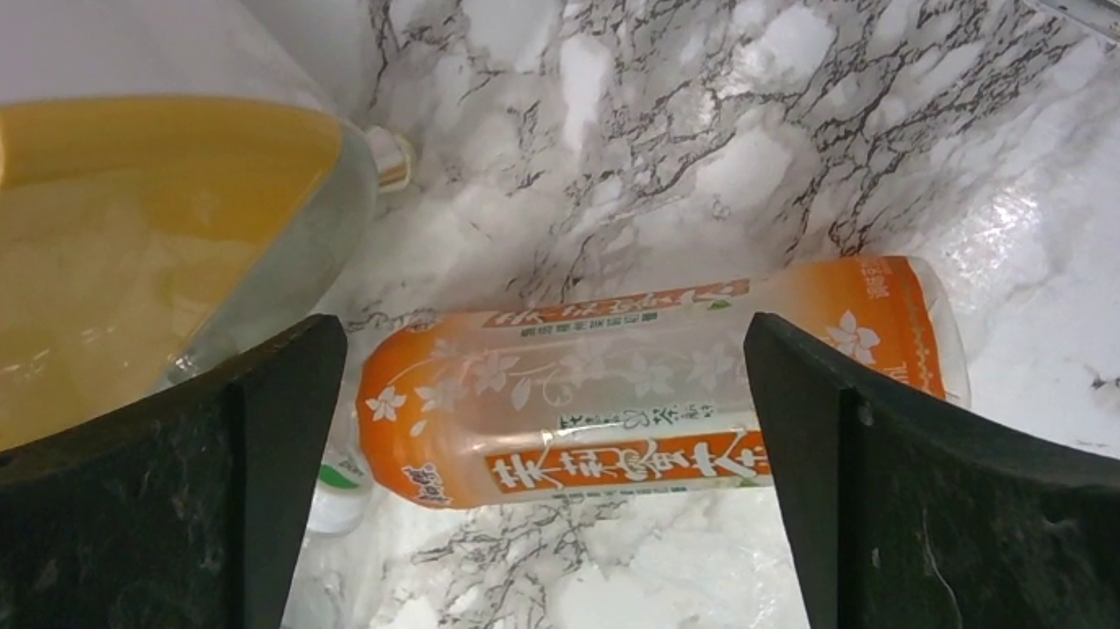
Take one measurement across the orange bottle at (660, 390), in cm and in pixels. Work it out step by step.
Real size ≈ 17.2 cm
Opposite edges: (361, 434), (960, 348)
Size in pixels = √((960 - 361)² + (434 - 348)²) = 605 px
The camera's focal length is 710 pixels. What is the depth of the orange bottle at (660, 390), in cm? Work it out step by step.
Distance from the camera = focal length × real size / size in pixels = 710 × 17.2 / 605 = 20.2 cm
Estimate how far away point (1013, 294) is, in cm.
22.4
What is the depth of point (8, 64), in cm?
9.9
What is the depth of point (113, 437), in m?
0.085
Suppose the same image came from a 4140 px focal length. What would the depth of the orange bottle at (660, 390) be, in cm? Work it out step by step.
Distance from the camera = focal length × real size / size in pixels = 4140 × 17.2 / 605 = 117.7 cm
